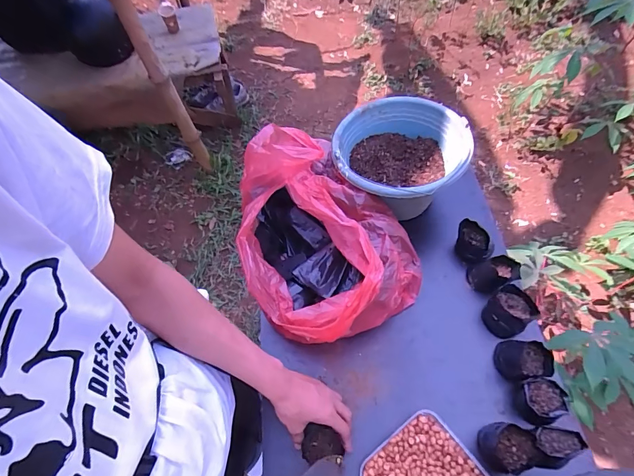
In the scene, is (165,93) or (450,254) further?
(165,93)

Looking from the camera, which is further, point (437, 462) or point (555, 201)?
point (555, 201)

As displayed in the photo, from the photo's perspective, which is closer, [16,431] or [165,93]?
[16,431]

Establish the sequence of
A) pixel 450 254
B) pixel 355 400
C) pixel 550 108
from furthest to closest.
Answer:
1. pixel 550 108
2. pixel 450 254
3. pixel 355 400

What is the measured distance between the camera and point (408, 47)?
2397mm

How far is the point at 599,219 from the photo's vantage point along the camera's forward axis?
1.674 metres

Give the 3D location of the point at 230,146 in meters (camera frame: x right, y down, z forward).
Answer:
(-0.443, -0.472, 1.879)

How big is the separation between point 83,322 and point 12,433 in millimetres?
79

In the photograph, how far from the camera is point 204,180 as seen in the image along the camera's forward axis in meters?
1.751

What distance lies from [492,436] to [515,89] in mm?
2233

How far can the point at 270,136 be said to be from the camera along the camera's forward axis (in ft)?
2.153

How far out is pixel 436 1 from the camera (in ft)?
7.835

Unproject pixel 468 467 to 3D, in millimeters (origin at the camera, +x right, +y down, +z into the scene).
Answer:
(220, 332, 529)

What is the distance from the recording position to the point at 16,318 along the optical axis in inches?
8.96

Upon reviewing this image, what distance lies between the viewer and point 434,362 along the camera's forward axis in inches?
25.60

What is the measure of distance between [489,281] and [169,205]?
1471mm

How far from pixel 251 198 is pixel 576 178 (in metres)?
1.827

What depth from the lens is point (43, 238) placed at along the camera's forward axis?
0.247 metres

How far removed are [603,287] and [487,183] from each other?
66.2 centimetres

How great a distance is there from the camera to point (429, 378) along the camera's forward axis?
0.635m

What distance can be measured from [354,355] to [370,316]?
3.25 inches

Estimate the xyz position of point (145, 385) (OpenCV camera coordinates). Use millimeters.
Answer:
(-159, 137, 338)

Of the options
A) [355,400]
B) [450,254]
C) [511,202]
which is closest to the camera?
[355,400]
